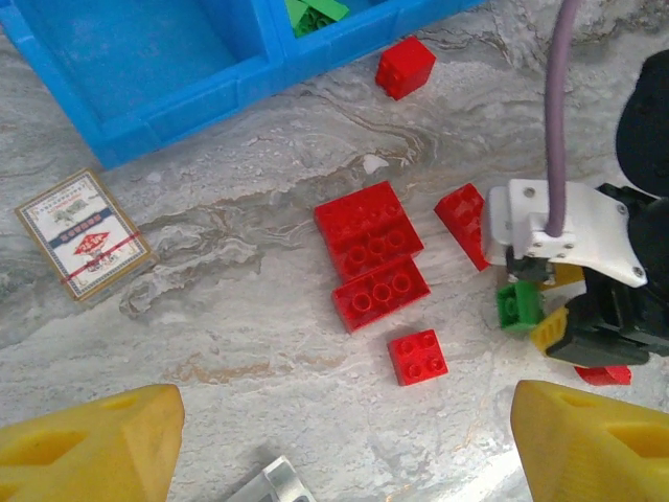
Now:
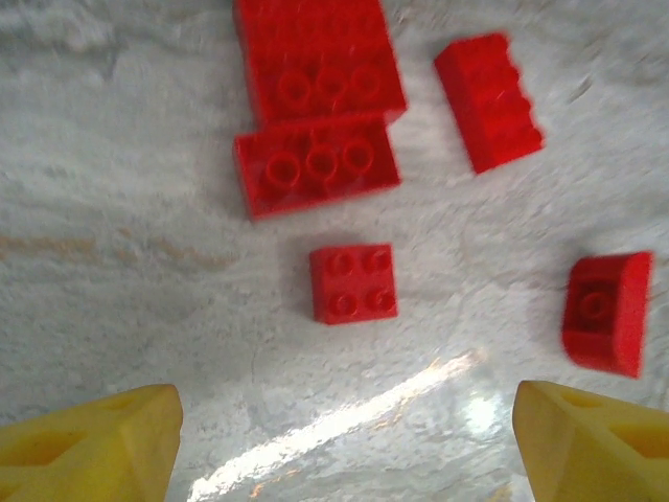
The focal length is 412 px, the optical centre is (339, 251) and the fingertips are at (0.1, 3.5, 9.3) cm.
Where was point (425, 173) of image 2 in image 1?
[446, 278]
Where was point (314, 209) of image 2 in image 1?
[383, 318]
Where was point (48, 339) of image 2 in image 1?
[256, 422]
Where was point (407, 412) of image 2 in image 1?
[473, 436]
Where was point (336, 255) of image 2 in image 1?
[402, 343]
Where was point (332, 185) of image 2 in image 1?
[390, 302]
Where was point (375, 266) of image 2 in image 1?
[426, 344]
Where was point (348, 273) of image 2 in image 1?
[412, 351]
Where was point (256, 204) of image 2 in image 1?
[350, 323]
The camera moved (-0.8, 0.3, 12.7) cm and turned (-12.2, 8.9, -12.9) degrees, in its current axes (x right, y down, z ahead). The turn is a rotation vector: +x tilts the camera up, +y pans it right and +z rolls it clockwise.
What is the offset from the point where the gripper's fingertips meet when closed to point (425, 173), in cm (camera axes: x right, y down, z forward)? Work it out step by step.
Match in image 1: (446, 278)
Lens distortion: small
Corrected for the turn = (446, 278) rotated by (12.2, -8.9, 12.9) degrees = (382, 207)
Parallax in x = 382 − 425 = -43 px
Pixels from centre = 382 − 339 = 43 px
Depth = (focal length × move right − pixels from centre × move ahead) / parallax = (412 × (-0.8) − 43 × 12.7) / (-43) = (-329.6 − 546.1) / (-43) = -875.7 / (-43) = 20.4 cm
Right of the camera = (x − centre x) × depth / focal length = (425 − 339) × 20.4 / 412 = 4.3 cm
Down from the camera = (y − centre y) × depth / focal length = (173 − 251) × 20.4 / 412 = -3.9 cm
From the fingertips = (right, down, depth) − fingertips = (4.3, -3.9, 20.4) − (0.1, 3.5, 9.3) = (4.2, -7.4, 11.1) cm
Is that point where the fingertips would close? no
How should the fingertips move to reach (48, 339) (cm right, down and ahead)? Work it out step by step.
Match in image 1: (256, 422)
Lens distortion: small
Corrected for the turn = (256, 422) rotated by (12.2, -8.9, 12.9) degrees = (167, 303)
Parallax in x = 167 − 48 = 119 px
Pixels from centre = 167 − 339 = -172 px
Depth = (focal length × move right − pixels from centre × move ahead) / parallax = (412 × (-0.8) − (-172) × 12.7) / 119 = (-329.6 − (-2184.4)) / 119 = 1854.8 / 119 = 15.6 cm
Right of the camera ≈ -11.2 cm
Down from the camera ≈ 3.4 cm
From the fingertips = (right, down, depth) − fingertips = (-11.2, 3.4, 15.6) − (0.1, 3.5, 9.3) = (-11.3, -0.1, 6.3) cm
Is that point where the fingertips would close? no
